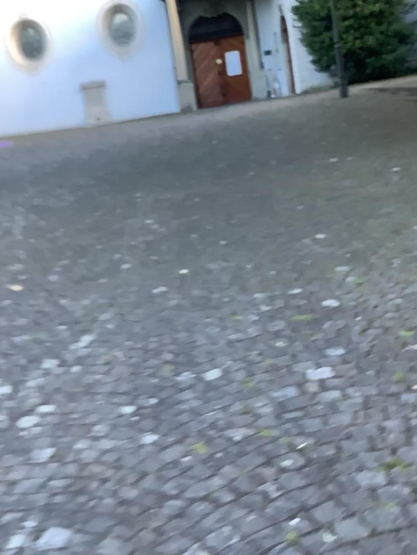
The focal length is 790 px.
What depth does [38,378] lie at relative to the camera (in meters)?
3.80

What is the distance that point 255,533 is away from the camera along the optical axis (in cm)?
236

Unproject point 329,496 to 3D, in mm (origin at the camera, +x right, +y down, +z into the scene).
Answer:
(367, 668, 2498)

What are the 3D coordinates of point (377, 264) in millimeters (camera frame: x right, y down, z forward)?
(1000, -78, 4787)

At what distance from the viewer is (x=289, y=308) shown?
4.28 metres

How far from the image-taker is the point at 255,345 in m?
3.83

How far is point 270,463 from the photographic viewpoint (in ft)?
8.99

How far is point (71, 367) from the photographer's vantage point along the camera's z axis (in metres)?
3.89

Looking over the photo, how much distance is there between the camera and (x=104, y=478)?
2.80 m

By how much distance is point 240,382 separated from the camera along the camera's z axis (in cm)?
344

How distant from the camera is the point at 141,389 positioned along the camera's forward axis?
3.51 m
